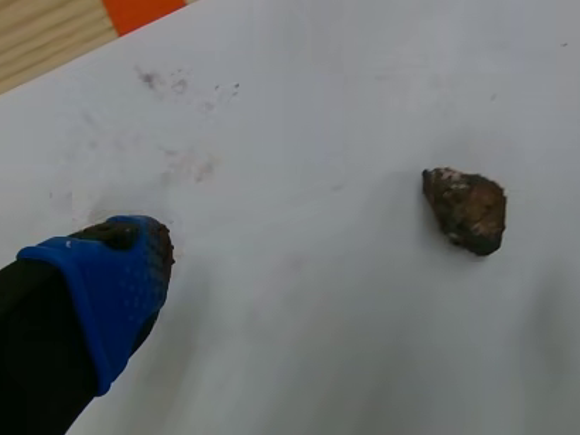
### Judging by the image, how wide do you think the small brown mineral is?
It's about 19 mm across.

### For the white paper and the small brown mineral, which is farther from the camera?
The farther one is the white paper.

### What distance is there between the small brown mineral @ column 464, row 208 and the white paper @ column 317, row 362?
It's about 65 mm.

